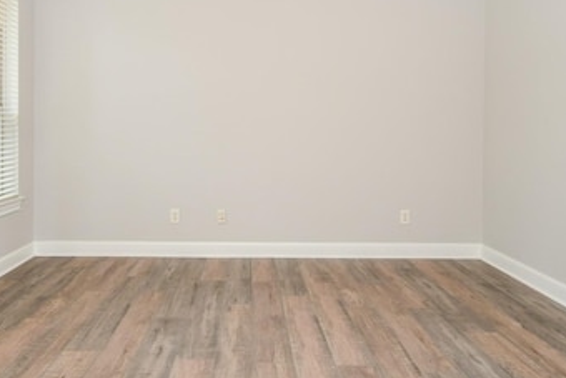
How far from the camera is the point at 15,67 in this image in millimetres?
3668

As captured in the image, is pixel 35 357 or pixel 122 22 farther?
pixel 122 22

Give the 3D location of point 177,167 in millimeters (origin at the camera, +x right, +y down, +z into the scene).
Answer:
(-939, -205, 4135)

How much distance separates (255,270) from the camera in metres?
3.87

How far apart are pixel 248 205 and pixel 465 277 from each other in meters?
1.81

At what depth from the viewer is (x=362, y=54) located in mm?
4084

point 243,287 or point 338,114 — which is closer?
point 243,287

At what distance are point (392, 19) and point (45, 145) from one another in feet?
10.6

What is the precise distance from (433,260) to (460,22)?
82.1 inches

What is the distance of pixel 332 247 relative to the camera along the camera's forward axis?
4.29m

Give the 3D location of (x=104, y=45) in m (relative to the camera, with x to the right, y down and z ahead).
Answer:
(-1.58, -1.26, 3.95)

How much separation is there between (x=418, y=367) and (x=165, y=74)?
2950 millimetres

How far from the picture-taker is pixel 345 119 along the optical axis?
163 inches

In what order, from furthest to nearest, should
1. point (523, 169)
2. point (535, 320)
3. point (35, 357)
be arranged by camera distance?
point (523, 169), point (535, 320), point (35, 357)

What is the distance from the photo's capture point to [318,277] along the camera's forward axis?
375cm

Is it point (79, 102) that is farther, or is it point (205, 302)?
point (79, 102)

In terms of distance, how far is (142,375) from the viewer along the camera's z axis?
2.26 metres

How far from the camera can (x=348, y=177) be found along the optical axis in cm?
423

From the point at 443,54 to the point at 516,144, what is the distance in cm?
100

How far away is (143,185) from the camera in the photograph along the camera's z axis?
414cm

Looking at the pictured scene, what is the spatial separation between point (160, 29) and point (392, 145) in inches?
89.8

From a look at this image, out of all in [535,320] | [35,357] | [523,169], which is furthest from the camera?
[523,169]

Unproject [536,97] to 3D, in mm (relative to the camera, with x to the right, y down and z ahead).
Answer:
(1801, -670, 3416)
